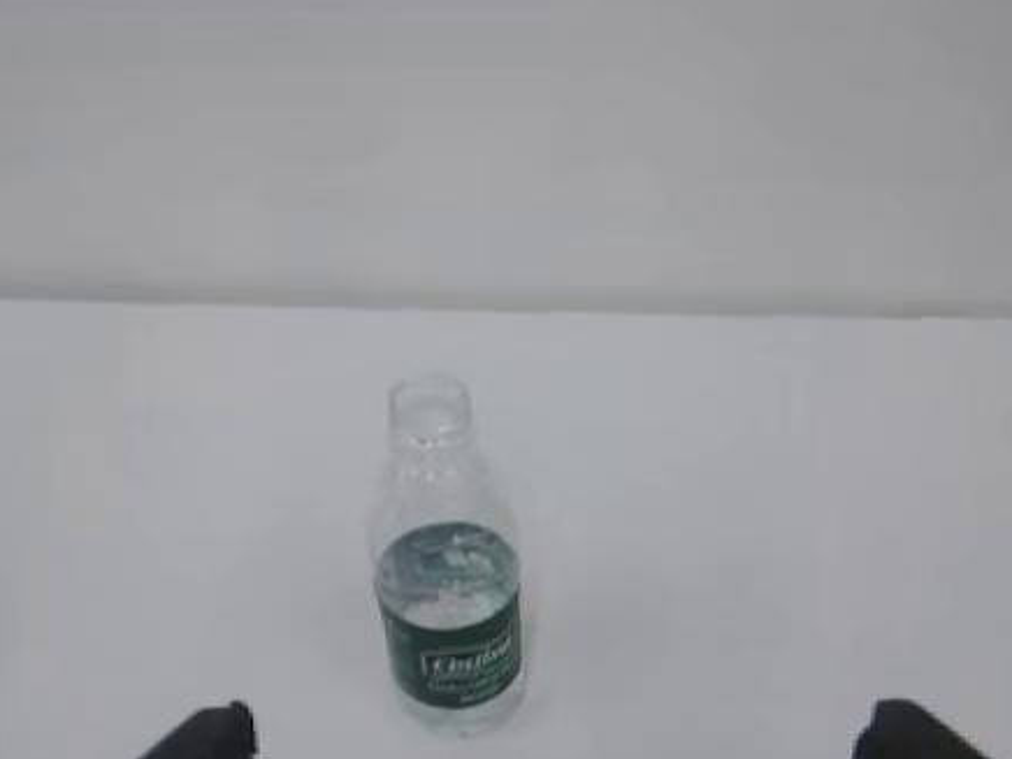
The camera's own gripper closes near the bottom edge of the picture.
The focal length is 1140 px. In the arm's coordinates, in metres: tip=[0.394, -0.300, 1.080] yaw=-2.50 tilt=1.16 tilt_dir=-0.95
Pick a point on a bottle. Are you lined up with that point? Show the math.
Bottle: at (446, 560)
Going straight down, the gripper lands: below the image
Error right in the image: about -0.020 m
Error up in the image: about 0.207 m
Image right, in the arm's axes = (cos(yaw), sin(yaw)) = (cos(-2.50), sin(-2.50)) = (-0.801, -0.598)
Image up, in the arm's axes = (-sin(yaw), cos(yaw)) = (0.598, -0.801)
Move = error right * image right + error up * image up = -0.020 * (-0.801, -0.598) + 0.207 * (0.598, -0.801) = (0.140, -0.154) m
Target = tip + move = (0.394, -0.300) + (0.140, -0.154) = (0.534, -0.454) m
Length of the move = sqrt(0.140^2 + (-0.154)^2) = 0.208 m
Lined up (within 0.02 m)? 0.208 >= 0.02, so no
